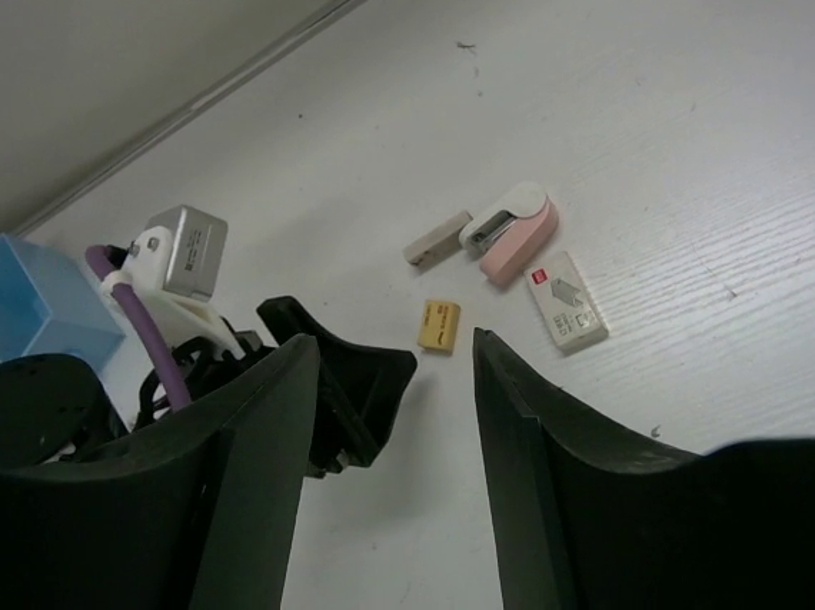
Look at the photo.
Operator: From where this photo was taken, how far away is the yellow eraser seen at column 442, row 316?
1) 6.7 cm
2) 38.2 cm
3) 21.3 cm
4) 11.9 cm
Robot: 2
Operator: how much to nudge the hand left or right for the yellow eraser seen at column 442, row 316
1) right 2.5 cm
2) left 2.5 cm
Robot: 1
